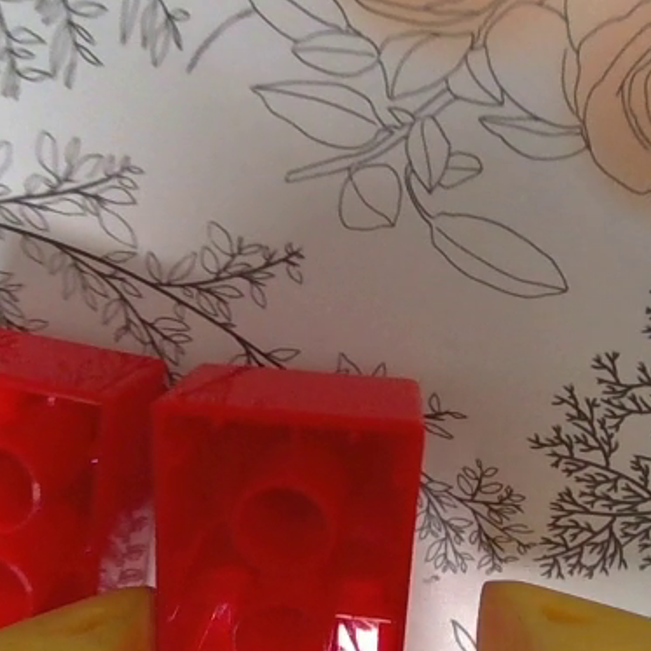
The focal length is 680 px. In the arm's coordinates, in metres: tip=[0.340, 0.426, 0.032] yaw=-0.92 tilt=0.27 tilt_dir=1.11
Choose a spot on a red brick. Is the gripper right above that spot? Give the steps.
Red brick: at (281, 566)
Spot straight below the gripper: (321, 615)
Offset right in the picture: about -0.004 m
Offset up in the picture: about 0.011 m
Picture right, in the arm's axes = (cos(yaw), sin(yaw)) = (cos(-0.92), sin(-0.92)) = (0.606, -0.796)
Picture up, in the arm's axes = (-sin(yaw), cos(yaw)) = (0.796, 0.606)
Move = offset right * picture right + offset up * picture up = -0.004 * (0.606, -0.796) + 0.011 * (0.796, 0.606) = (0.006, 0.010) m
Goal = tip + move = (0.340, 0.426) + (0.006, 0.010) = (0.346, 0.436) m
Length of the move = sqrt(0.006^2 + 0.010^2) = 0.012 m
Lined up (within 0.02 m)? 0.012 < 0.02, so yes
